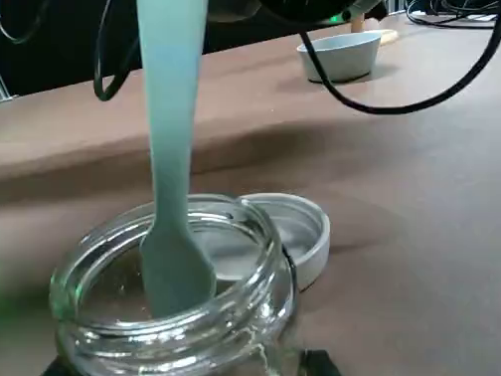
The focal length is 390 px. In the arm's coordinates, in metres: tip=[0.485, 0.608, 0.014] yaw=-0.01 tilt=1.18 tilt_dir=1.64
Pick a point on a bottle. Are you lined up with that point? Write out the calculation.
Bottle: pixel (179, 359)
Where the gripper would land, going straight down: (197, 356)
Error right in the picture ~ 0.004 m
Error up in the picture ~ -0.032 m
Picture right, in the arm's axes = (cos(yaw), sin(yaw)) = (cos(-0.01), sin(-0.01)) = (1.000, -0.010)
Picture up, in the arm's axes = (-sin(yaw), cos(yaw)) = (0.010, 1.000)
Move = error right * picture right + error up * picture up = 0.004 * (1.000, -0.010) + (-0.032) * (0.010, 1.000) = (0.004, -0.032) m
Target = tip + move = (0.485, 0.608) + (0.004, -0.032) = (0.489, 0.576) m
Length of the move = sqrt(0.004**2 + (-0.032)**2) = 0.032 m
Lined up (within 0.02 m)? 0.032 >= 0.02, so no
